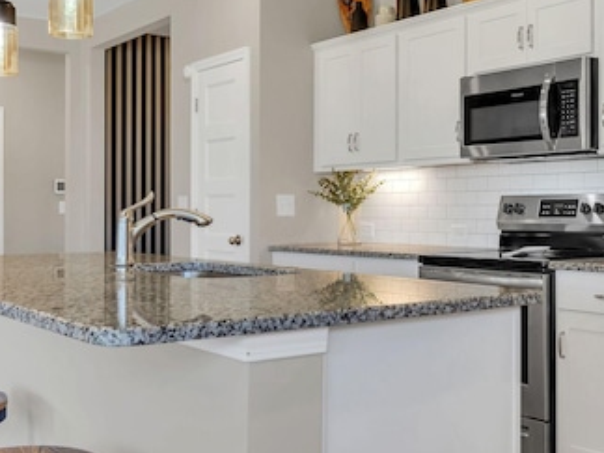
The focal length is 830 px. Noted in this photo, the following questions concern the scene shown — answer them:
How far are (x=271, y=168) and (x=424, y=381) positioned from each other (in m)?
3.24

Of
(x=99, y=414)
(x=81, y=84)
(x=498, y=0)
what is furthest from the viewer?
(x=81, y=84)

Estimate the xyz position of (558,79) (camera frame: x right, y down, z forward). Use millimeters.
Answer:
(1136, -653, 3595)

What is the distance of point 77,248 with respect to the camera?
7199mm

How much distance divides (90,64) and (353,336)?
5922 millimetres

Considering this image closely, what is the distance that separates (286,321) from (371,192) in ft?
12.0

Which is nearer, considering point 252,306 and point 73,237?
point 252,306

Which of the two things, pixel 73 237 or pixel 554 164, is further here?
pixel 73 237

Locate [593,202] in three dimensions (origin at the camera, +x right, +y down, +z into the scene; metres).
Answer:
(1.34, -0.11, 3.73)

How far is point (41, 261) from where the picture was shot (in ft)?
10.2

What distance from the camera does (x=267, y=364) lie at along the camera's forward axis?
1.54 metres

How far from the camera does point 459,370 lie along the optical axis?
190 cm

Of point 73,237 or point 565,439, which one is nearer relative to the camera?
point 565,439

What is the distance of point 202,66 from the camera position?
5.48 meters

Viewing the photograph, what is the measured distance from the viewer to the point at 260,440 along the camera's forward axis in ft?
5.04

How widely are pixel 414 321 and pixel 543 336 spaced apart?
1.69 meters

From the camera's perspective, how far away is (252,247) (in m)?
4.96

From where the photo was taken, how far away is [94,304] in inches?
67.5

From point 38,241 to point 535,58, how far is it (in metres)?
5.98

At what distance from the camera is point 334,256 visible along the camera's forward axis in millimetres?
4389

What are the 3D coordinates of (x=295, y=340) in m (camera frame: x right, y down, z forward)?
(-0.01, 0.21, 1.56)

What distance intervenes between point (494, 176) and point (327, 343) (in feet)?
9.54

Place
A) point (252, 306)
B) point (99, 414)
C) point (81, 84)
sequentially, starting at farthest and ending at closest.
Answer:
point (81, 84), point (99, 414), point (252, 306)
